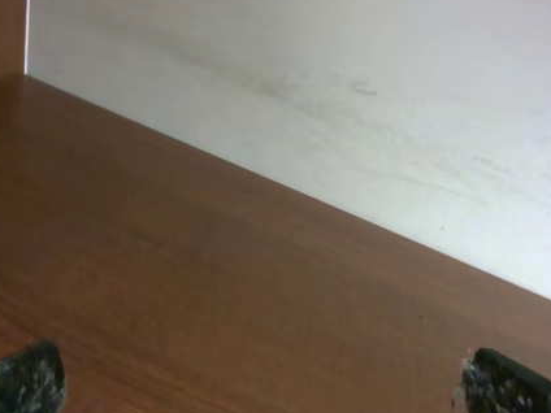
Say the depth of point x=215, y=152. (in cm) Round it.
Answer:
It's roughly 66 cm from the lens.
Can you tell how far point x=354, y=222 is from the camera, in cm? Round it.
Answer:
The camera is 61 cm from point x=354, y=222.
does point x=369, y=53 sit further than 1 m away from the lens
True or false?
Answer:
false
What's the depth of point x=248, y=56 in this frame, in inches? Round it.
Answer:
The camera is 23 in from point x=248, y=56.
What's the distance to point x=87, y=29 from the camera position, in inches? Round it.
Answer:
The camera is 25 in from point x=87, y=29.
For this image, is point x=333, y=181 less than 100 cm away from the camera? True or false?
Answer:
true
